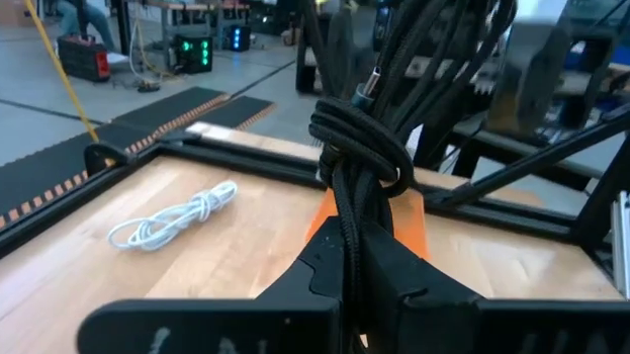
the spot at (37, 192) camera range (m): 1.75
the spot at (282, 234) → the spot at (208, 271) length (m): 0.11
depth to the spot at (135, 89) (m): 3.42
line length the spot at (135, 89) to the spot at (148, 27) (m): 1.04
